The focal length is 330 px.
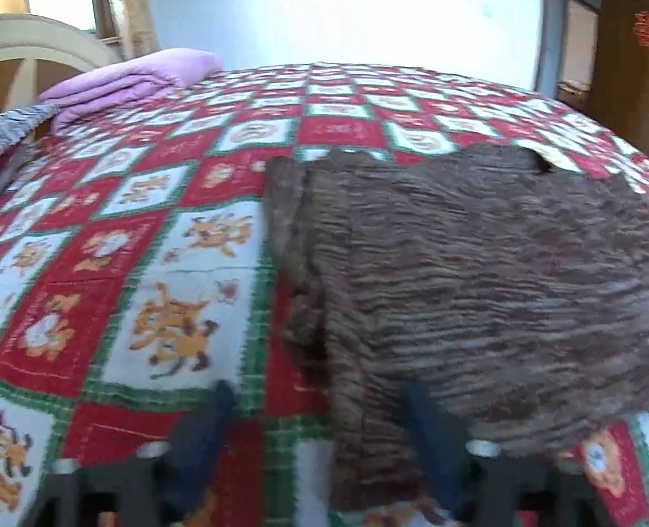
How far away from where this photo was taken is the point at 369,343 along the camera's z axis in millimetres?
129

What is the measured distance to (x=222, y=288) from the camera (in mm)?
164

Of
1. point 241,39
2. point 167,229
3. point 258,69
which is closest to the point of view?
point 167,229

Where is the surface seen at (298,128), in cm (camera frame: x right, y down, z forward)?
(-2.9, -15.5, 34.8)

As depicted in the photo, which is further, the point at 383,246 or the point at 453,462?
the point at 383,246

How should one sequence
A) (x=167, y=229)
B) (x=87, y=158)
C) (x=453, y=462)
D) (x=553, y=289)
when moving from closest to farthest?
(x=453, y=462) < (x=553, y=289) < (x=167, y=229) < (x=87, y=158)

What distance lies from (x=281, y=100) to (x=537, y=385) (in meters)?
0.530

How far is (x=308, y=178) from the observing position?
0.227 meters

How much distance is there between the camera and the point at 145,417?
10.7cm

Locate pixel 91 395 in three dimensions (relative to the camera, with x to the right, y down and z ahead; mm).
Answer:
(-108, 57, 112)

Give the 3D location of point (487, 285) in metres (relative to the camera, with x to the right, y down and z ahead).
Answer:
(0.088, 0.010, 0.158)

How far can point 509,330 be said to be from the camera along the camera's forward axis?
0.450 ft

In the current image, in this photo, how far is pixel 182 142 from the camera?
0.356m

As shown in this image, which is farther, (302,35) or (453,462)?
(302,35)

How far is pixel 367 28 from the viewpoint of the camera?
1548 millimetres

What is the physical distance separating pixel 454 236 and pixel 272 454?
0.507 feet

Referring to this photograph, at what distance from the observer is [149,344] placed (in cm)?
13.5

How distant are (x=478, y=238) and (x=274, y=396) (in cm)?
15.2

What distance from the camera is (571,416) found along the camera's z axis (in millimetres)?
100

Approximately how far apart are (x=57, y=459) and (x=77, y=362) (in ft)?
0.177

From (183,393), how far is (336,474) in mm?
70

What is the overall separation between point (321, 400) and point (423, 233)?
0.113 m
